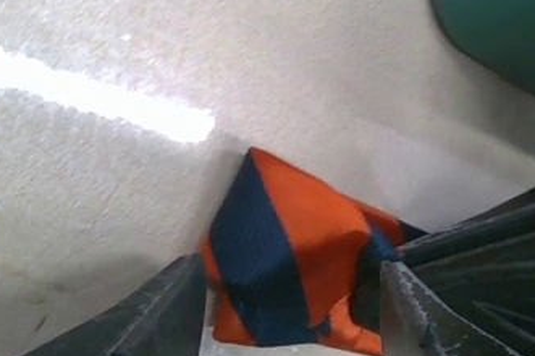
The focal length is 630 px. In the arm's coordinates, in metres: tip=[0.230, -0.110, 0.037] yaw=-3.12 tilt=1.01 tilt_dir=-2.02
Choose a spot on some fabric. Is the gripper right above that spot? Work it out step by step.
Fabric: at (288, 248)
Spot straight below the gripper: (270, 272)
Offset right in the image ≈ 0.003 m
Offset up in the image ≈ 0.006 m
Image right, in the arm's axes = (cos(yaw), sin(yaw)) = (cos(-3.12), sin(-3.12)) = (-1.000, -0.022)
Image up, in the arm's axes = (-sin(yaw), cos(yaw)) = (0.022, -1.000)
Move = offset right × image right + offset up × image up = 0.003 × (-1.000, -0.022) + 0.006 × (0.022, -1.000) = (-0.003, -0.006) m
Target = tip + move = (0.230, -0.110) + (-0.003, -0.006) = (0.227, -0.116) m
Length of the move = √((-0.003)² + (-0.006)²) = 0.007 m
Lined up (within 0.02 m)? 0.007 < 0.02, so yes
